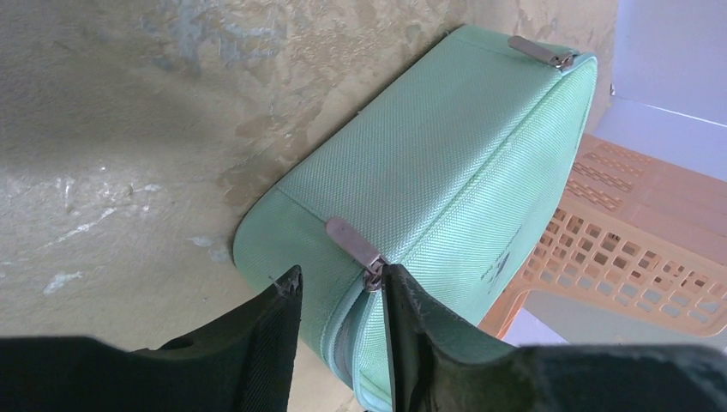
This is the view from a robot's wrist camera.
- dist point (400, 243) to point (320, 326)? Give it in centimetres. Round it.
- 5 centimetres
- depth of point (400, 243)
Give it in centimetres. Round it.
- 17 centimetres
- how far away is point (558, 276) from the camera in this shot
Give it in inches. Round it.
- 19 inches
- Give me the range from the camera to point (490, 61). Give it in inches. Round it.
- 9 inches
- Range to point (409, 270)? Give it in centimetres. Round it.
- 18 centimetres
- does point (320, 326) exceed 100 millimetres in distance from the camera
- yes
